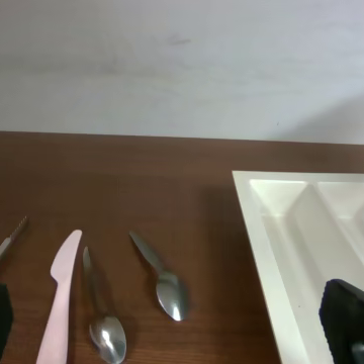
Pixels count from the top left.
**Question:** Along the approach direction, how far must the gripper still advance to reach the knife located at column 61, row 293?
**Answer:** 15.5 cm

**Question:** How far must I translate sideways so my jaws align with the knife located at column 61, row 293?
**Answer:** left: 9.8 cm

